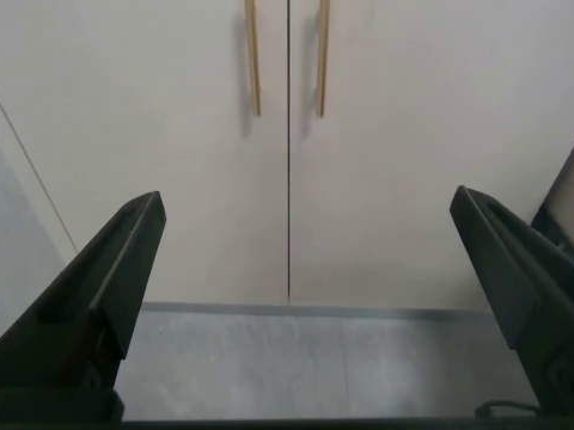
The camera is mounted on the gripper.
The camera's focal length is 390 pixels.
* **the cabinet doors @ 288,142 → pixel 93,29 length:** 27.4 centimeters
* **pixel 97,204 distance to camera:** 63.0 centimeters
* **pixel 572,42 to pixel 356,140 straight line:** 26.5 centimeters
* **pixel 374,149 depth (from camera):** 54.8 centimeters
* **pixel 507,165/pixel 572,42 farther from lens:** pixel 507,165
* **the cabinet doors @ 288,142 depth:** 54.4 centimeters
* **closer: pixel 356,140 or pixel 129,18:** pixel 129,18
